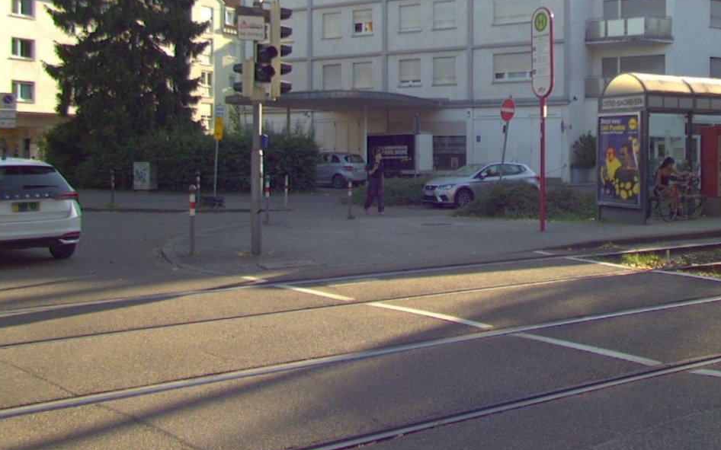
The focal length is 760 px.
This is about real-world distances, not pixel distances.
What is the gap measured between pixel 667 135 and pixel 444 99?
24.0 metres

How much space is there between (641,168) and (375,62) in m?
29.0

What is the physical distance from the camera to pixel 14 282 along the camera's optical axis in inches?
371

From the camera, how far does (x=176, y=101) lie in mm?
31875

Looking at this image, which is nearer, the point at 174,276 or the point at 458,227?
the point at 174,276

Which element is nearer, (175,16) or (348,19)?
(175,16)

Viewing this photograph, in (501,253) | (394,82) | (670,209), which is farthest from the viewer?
(394,82)

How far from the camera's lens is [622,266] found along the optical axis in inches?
407

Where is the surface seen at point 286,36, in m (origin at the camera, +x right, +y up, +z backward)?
(-1.06, 2.66, -10.95)

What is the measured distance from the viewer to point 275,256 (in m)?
11.5

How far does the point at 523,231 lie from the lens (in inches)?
562

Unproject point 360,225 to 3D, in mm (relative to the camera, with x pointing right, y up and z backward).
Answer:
(25, 2, -17086)

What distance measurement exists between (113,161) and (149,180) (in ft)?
5.82

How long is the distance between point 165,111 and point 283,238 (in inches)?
758

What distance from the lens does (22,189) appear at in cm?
1019

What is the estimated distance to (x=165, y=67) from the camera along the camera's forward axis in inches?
1255

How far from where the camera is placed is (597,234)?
13097 millimetres

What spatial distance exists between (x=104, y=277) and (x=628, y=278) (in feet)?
21.1

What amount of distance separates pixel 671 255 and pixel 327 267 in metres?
5.48

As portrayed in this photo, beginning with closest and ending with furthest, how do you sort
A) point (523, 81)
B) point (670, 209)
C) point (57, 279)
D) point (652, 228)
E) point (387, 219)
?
point (57, 279) < point (652, 228) < point (670, 209) < point (387, 219) < point (523, 81)

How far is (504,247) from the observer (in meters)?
11.8

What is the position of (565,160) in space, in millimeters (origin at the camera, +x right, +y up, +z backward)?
(9991, 3033, -36082)

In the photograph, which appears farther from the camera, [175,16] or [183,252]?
[175,16]
